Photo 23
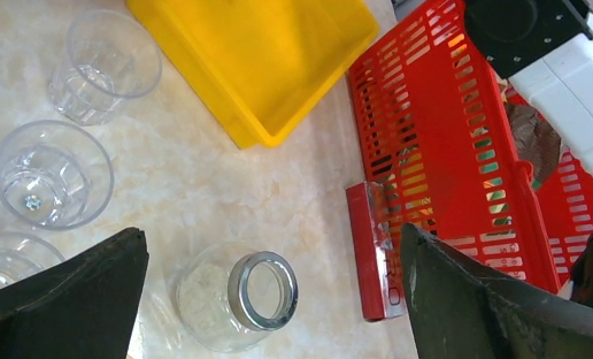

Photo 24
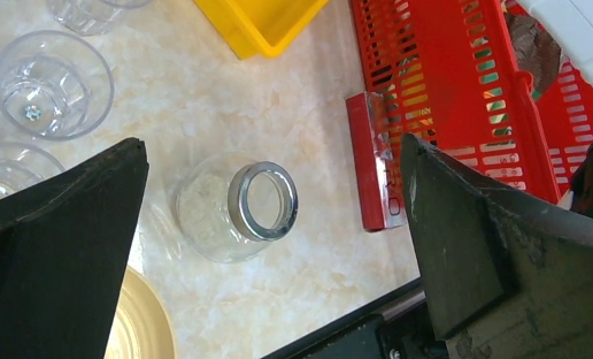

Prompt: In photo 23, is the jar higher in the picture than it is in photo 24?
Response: no

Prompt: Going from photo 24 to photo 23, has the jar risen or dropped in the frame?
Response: dropped

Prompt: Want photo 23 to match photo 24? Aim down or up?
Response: down

